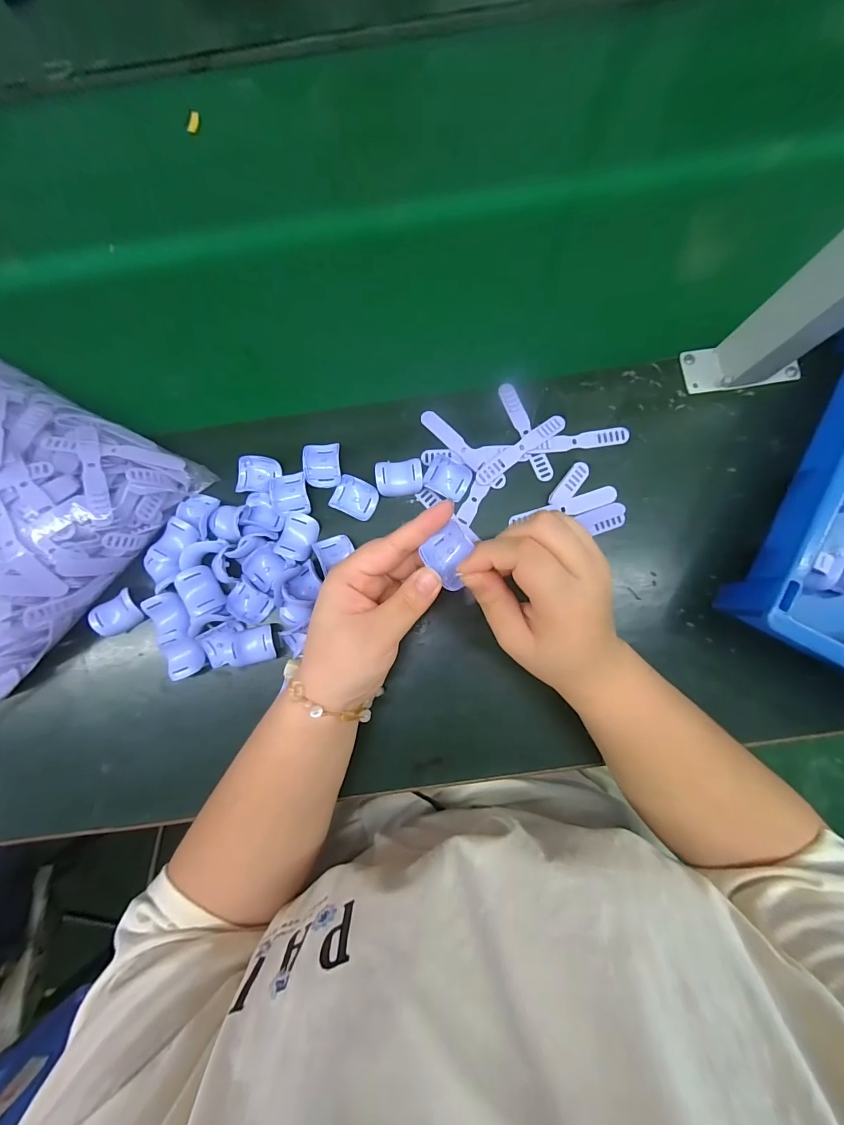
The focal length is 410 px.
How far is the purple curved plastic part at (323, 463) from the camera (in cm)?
35.6
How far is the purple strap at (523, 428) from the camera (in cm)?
36.1
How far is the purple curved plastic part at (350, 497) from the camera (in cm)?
35.1
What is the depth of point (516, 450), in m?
0.351
